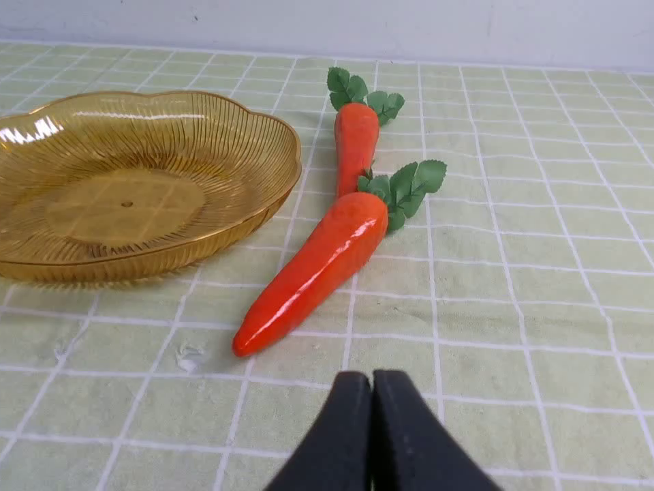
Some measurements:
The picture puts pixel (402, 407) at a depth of 97 mm.
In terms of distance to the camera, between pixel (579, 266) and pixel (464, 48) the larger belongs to pixel (464, 48).
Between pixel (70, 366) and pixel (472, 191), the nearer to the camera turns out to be pixel (70, 366).
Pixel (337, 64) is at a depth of 740 mm.
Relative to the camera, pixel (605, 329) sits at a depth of 350 mm.
